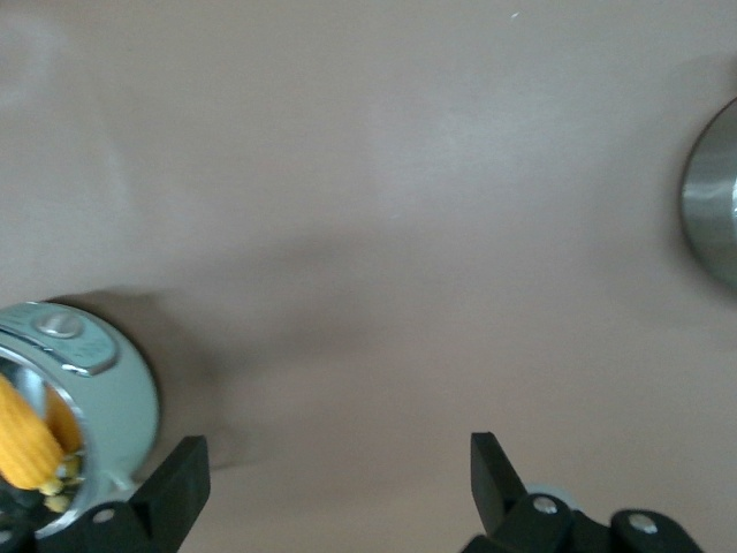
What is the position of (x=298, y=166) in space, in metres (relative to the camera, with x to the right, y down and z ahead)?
(-0.079, -0.123, 0.489)

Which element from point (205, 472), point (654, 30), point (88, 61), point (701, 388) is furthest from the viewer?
point (701, 388)

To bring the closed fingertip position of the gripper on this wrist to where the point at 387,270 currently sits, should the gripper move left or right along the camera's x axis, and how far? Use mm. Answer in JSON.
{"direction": "right", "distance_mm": 29}

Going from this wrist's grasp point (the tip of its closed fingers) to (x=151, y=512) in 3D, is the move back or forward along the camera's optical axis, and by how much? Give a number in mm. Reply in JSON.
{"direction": "back", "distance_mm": 51}

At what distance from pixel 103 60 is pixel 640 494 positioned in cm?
80.1

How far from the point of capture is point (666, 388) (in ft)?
1.686

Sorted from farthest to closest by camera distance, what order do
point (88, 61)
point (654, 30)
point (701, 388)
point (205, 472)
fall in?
1. point (701, 388)
2. point (88, 61)
3. point (654, 30)
4. point (205, 472)

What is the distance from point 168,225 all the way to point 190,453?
429mm

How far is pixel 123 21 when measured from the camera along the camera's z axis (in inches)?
18.51

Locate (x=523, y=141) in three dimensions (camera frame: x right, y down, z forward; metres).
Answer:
(0.161, -0.146, 0.471)

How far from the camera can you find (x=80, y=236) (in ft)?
1.694

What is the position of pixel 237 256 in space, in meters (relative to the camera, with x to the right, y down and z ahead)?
(-0.153, -0.025, 0.511)

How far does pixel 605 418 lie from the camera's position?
0.524m

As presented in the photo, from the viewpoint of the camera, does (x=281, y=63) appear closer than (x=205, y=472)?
No

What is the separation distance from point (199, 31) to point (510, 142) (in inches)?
13.77

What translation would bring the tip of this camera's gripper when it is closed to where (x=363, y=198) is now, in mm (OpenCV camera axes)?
(2, -147, 328)

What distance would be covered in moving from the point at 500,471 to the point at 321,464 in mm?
479

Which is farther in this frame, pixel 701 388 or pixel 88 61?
pixel 701 388

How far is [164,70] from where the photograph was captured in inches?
18.79

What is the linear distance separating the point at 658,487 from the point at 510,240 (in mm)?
359

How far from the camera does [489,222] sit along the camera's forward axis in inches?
19.24

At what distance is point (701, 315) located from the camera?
496 mm

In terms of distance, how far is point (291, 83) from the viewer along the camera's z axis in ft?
1.551

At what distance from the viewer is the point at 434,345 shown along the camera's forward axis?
1.700ft

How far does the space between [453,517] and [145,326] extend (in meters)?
0.448

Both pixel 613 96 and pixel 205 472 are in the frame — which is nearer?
pixel 205 472

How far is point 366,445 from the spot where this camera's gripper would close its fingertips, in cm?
41.0
